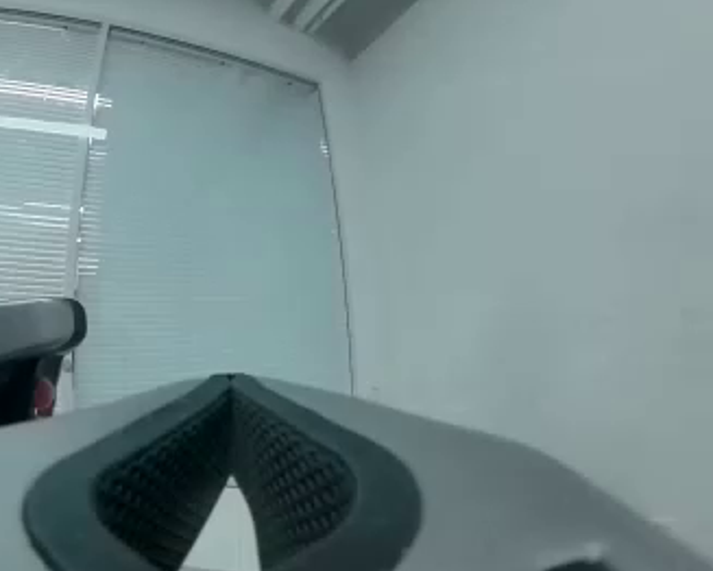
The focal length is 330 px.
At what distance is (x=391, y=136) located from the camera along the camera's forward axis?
5.430 feet

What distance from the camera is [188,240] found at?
1042 millimetres

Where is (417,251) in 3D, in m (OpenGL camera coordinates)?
(0.285, 0.151, -1.603)

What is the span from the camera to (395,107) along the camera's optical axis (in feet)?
5.283

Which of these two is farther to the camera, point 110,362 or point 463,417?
point 463,417

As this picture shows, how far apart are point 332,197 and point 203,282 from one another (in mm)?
747

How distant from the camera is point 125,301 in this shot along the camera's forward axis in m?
0.879

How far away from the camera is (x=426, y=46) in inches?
56.29

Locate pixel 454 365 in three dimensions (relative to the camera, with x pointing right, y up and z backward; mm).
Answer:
(419, -335, -1487)

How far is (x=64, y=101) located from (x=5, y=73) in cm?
26.7

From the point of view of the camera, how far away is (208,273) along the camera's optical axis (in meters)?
1.087

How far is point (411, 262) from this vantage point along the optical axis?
5.364 ft

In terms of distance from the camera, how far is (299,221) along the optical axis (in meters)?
1.387

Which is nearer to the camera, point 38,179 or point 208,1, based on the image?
point 38,179

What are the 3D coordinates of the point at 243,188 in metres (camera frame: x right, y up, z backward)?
(-0.432, 0.380, -1.209)

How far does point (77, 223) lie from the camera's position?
2.498ft

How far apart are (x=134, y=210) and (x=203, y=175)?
310mm

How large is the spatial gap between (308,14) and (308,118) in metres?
0.636

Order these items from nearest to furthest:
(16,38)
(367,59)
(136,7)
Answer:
(16,38) → (136,7) → (367,59)

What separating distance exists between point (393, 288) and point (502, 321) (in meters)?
0.547

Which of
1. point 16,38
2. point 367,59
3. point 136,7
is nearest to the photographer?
point 16,38

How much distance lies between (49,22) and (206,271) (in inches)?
47.98
